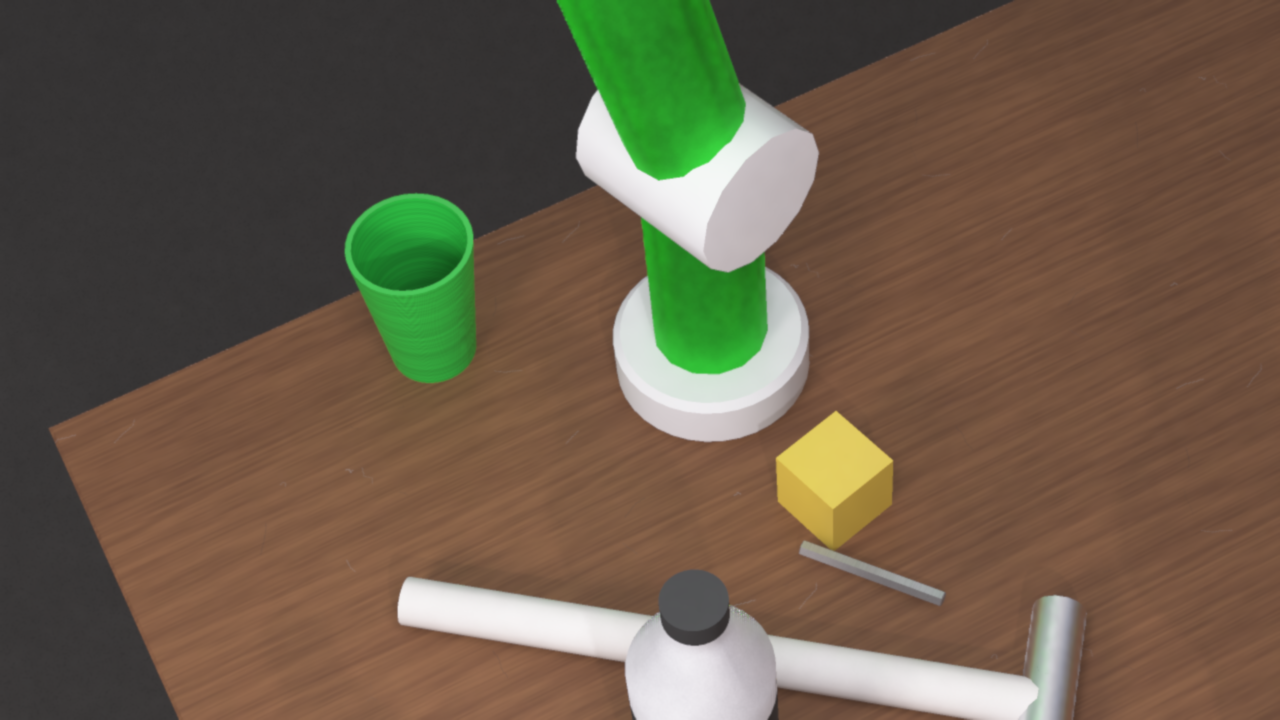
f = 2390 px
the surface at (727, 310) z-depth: 1.23 meters
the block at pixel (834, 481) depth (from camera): 1.22 meters
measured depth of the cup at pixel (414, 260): 1.32 meters
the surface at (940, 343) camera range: 1.32 meters
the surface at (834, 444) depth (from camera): 1.24 meters
